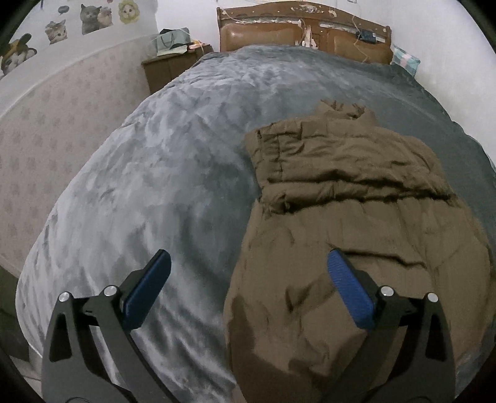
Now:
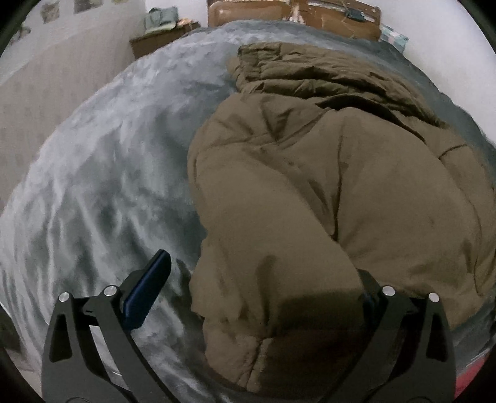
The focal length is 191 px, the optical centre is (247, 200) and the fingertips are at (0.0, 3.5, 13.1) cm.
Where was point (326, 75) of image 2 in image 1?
[348, 177]
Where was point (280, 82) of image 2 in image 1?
[302, 190]
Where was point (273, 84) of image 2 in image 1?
[295, 195]
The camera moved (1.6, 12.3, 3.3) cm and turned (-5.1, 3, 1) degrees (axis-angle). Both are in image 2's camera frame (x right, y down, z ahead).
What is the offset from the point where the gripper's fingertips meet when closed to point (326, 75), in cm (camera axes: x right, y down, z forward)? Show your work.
Same point in image 1: (348, 177)
Lens distortion: too large to triangulate
Depth: about 21.7 cm
Right of the camera: about 11.5 cm
Down from the camera: about -18.1 cm
Offset = (right, down, depth) - fingertips = (11.5, -18.1, 21.7) - (0.0, 3.5, 13.1) = (11.5, -21.6, 8.6) cm
Between the fingers? no
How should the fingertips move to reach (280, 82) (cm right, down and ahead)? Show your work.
Same point in image 1: (302, 190)
Lens distortion: too large to triangulate
Depth: about 22.1 cm
Right of the camera: about 4.6 cm
Down from the camera: about -16.0 cm
Offset = (right, down, depth) - fingertips = (4.6, -16.0, 22.1) - (0.0, 3.5, 13.1) = (4.6, -19.5, 9.0) cm
Between the fingers? no
